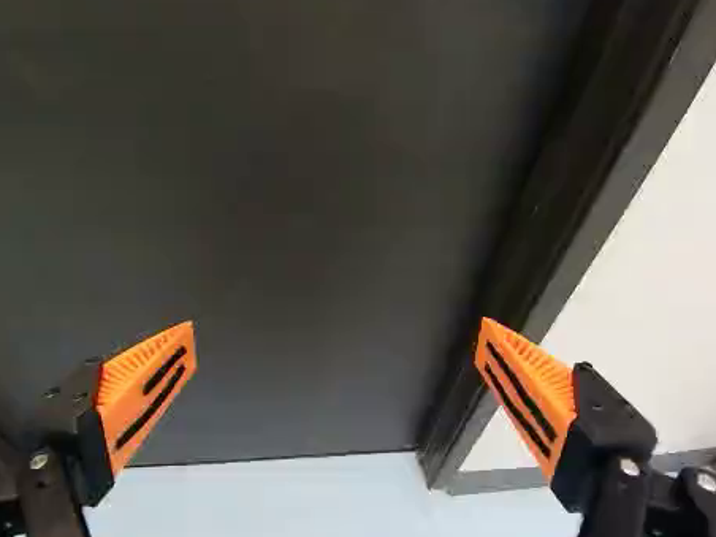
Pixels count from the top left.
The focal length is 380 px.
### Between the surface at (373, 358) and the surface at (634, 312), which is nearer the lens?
the surface at (634, 312)

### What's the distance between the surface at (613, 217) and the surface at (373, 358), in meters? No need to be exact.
~0.41 m

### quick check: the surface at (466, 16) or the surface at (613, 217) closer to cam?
the surface at (466, 16)

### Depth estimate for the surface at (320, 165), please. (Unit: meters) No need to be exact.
~0.40 m

